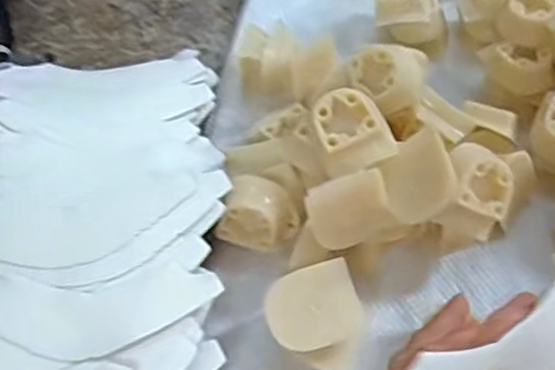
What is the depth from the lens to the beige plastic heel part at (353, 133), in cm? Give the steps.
Edge pixels: (337, 88), (364, 168)
True span across the line of sight ≈ 4.3 cm
Apparent span = √((364 - 337)² + (168 - 88)²) = 84 px
Focal length ≈ 650 px
Depth = focal length · true span / apparent span = 650 · 4.3 / 84 = 33.3 cm
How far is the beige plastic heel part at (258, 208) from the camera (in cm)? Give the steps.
Edge pixels: (225, 201), (300, 228)
True span across the line of sight ≈ 4.3 cm
Apparent span = √((300 - 225)² + (228 - 201)²) = 80 px
Depth = focal length · true span / apparent span = 650 · 4.3 / 80 = 34.9 cm
